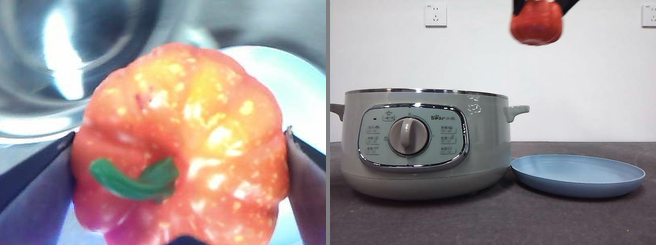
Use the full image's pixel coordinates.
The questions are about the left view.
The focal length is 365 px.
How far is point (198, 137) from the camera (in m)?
0.11
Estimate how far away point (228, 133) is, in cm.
10.8
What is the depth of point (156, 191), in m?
0.10
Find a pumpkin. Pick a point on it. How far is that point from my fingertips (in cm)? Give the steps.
Where the fingertips would meet: pixel (180, 141), depth ≈ 13.4 cm
Pumpkin: pixel (182, 153), depth ≈ 11.0 cm
Forward = object depth − fingertip depth = 11.0 − 13.4 = -2.4 cm
Right of the fingertips ≈ 0.1 cm
Down from the fingertips ≈ -0.1 cm
Straight-line distance = √(forward² + right² + down²) = √((-2.4)² + 0.1² + (-0.1)²) = 2.4 cm
